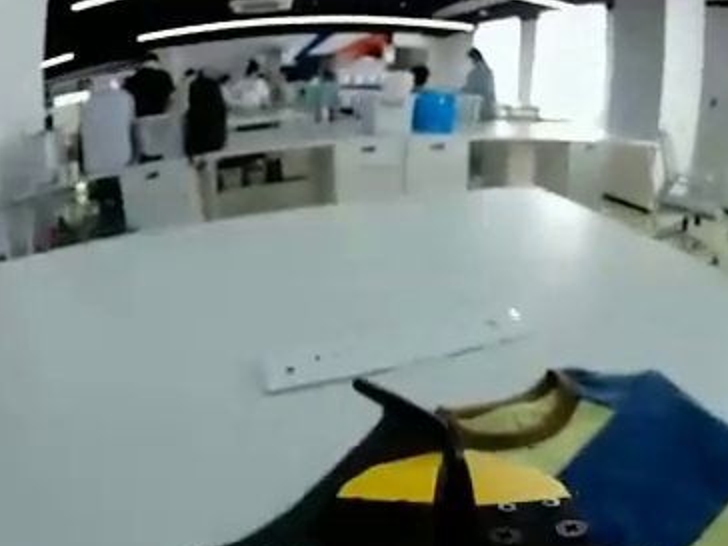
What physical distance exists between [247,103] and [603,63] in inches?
179.84

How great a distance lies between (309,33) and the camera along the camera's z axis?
5480 mm

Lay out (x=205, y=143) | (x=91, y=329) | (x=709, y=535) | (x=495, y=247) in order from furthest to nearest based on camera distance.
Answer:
(x=205, y=143) > (x=495, y=247) > (x=91, y=329) > (x=709, y=535)

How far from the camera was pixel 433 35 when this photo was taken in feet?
18.446

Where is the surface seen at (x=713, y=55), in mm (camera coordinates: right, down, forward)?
(3479, -2372, 2853)

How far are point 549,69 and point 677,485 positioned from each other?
5801 mm

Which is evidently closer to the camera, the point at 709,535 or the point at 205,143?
the point at 709,535

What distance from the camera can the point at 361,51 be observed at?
222.17 inches

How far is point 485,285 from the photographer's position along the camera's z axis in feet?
1.819

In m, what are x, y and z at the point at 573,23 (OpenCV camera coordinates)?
(2.473, -3.227, 4.214)

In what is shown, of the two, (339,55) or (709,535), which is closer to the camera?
(709,535)

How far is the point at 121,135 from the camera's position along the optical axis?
1.908 meters

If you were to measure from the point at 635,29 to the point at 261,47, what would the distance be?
4820 millimetres

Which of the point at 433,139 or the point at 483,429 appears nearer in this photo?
the point at 483,429

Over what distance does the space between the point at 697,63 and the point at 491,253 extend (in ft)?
13.640

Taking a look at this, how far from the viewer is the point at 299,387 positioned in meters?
0.388

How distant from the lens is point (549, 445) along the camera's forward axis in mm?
285

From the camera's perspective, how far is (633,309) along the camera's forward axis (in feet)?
1.527

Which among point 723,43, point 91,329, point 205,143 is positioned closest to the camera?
point 91,329

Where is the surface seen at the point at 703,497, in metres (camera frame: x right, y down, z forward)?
(0.235, 0.167, 0.200)

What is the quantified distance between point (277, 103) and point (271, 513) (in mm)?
5844

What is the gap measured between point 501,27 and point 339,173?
4.842 metres

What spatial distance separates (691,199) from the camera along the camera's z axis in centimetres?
244.5
